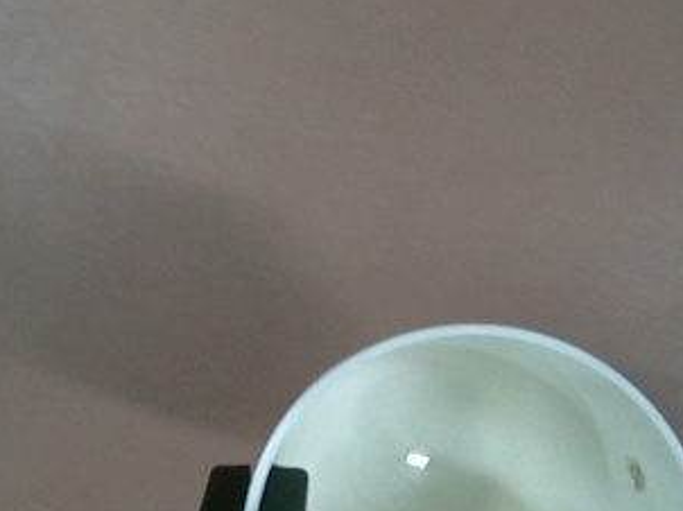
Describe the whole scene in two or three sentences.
A round, whitish container with a smooth rim is partly in view, with a dark gripper tip on either side of its rim. Behind it is a plain brownish surface with a soft, broad shadow on the left. Nothing else is on the surface.
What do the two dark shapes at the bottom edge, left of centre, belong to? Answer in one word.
Gripper
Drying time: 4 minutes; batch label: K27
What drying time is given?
The drying time given is 4 minutes.
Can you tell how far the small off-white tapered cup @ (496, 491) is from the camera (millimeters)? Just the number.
201
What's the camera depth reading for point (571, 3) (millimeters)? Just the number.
283
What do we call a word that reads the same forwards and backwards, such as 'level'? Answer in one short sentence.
It is called a palindrome.
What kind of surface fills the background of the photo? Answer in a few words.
A plain brownish surface
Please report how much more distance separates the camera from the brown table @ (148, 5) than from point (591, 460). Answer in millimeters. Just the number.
114
